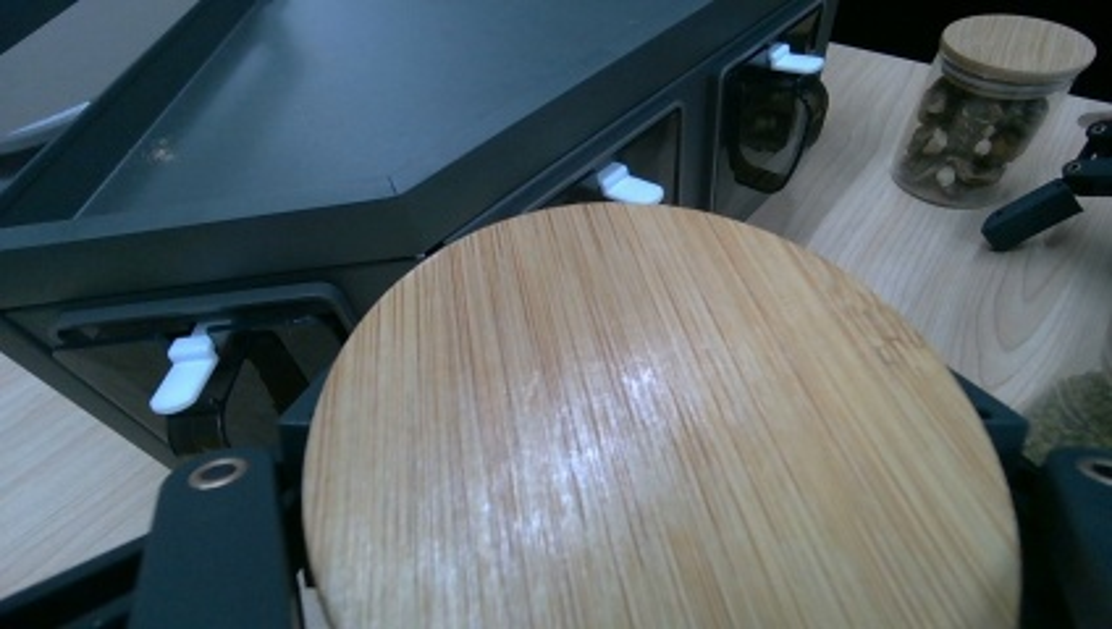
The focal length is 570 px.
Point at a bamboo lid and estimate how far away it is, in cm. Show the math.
Pixel: (656, 433)
Endpoints: (316, 416), (976, 416)
Span in the image = 976 - 316 = 660 px
Physical span: about 8.2 cm
Depth = focal length * physical span / span in the image = 570 * 8.2 / 660 = 7.1 cm
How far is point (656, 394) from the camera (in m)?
0.073
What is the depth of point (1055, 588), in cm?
6.3
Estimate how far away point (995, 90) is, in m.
0.291
